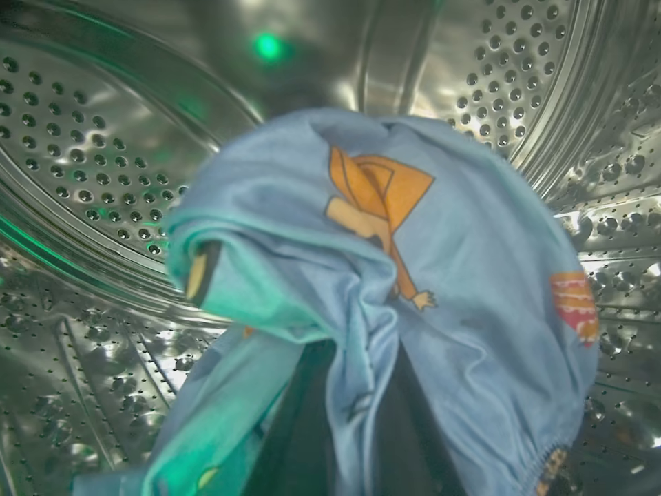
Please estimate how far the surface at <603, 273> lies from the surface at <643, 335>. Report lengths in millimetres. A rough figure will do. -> 46 mm
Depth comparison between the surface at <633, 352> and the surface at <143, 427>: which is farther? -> the surface at <143, 427>
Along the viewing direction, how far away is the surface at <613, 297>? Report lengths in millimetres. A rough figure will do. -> 194 mm
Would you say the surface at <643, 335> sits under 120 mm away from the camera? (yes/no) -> no
